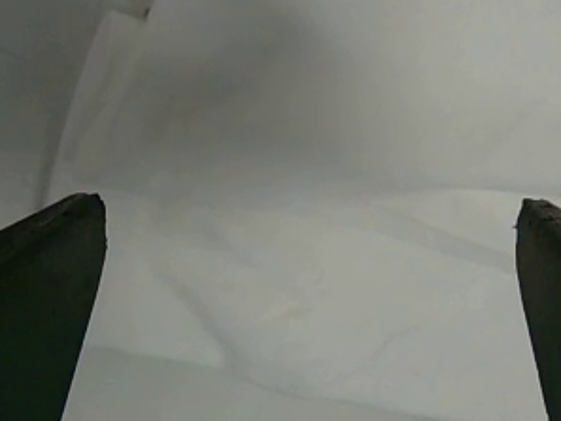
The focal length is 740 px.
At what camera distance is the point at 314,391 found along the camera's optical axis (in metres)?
0.327

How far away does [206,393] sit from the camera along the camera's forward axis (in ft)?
1.060

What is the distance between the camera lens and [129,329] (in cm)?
29.1

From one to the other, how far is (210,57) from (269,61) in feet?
0.059

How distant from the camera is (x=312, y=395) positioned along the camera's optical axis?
330mm

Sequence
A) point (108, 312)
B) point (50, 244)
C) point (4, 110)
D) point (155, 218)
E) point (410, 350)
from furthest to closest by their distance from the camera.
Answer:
point (410, 350), point (108, 312), point (155, 218), point (4, 110), point (50, 244)

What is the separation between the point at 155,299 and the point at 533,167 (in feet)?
0.476

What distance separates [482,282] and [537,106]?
0.079 metres

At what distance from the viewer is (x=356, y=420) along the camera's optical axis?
34.7 centimetres

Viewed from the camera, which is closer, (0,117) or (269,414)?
(0,117)

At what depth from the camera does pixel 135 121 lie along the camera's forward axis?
0.773ft

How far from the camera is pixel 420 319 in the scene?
298 mm

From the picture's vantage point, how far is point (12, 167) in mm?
243

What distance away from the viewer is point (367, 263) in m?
0.278

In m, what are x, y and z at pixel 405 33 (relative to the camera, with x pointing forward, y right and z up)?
(0.224, 0.039, 0.055)

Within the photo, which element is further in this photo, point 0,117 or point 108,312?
point 108,312

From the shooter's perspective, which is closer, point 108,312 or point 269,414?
point 108,312

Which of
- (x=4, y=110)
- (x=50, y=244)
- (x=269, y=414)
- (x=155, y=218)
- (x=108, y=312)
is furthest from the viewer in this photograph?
(x=269, y=414)

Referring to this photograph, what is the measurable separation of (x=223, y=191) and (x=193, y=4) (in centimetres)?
6.7

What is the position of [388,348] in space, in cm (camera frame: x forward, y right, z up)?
(30.7, 4.4, -5.6)

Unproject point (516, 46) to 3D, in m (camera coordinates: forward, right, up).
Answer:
(0.230, 0.076, 0.053)

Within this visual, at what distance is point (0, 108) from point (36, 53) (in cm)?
2.3
